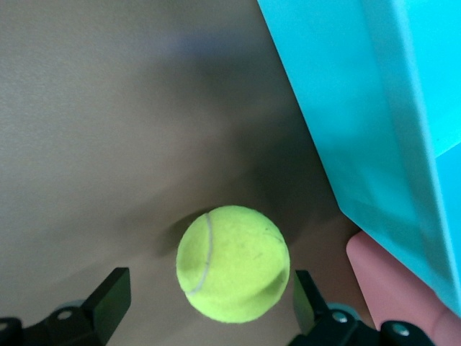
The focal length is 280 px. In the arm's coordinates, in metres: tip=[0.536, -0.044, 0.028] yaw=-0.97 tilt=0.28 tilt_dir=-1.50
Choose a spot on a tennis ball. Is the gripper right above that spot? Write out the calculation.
Tennis ball: at (232, 263)
Where the gripper would land: (213, 275)
Offset right in the image: about 0.006 m
Offset up in the image: about 0.020 m
Image right, in the arm's axes = (cos(yaw), sin(yaw)) = (cos(-0.97), sin(-0.97)) = (0.565, -0.825)
Image up, in the arm's axes = (-sin(yaw), cos(yaw)) = (0.825, 0.565)
Move = offset right * image right + offset up * image up = 0.006 * (0.565, -0.825) + 0.020 * (0.825, 0.565) = (0.020, 0.006) m
Target = tip + move = (0.536, -0.044) + (0.020, 0.006) = (0.556, -0.038) m
Length of the move = sqrt(0.020^2 + 0.006^2) = 0.021 m
Lined up (within 0.02 m)? 0.021 >= 0.02, so no
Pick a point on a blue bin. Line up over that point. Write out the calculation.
Blue bin: at (346, 122)
Where the gripper would land: (213, 275)
Offset right in the image: about 0.063 m
Offset up in the image: about 0.089 m
Image right, in the arm's axes = (cos(yaw), sin(yaw)) = (cos(-0.97), sin(-0.97)) = (0.565, -0.825)
Image up, in the arm's axes = (-sin(yaw), cos(yaw)) = (0.825, 0.565)
Move = offset right * image right + offset up * image up = 0.063 * (0.565, -0.825) + 0.089 * (0.825, 0.565) = (0.109, -0.002) m
Target = tip + move = (0.536, -0.044) + (0.109, -0.002) = (0.645, -0.046) m
Length of the move = sqrt(0.109^2 + (-0.002)^2) = 0.109 m
Lined up already (within 0.02 m)? 0.109 >= 0.02, so no
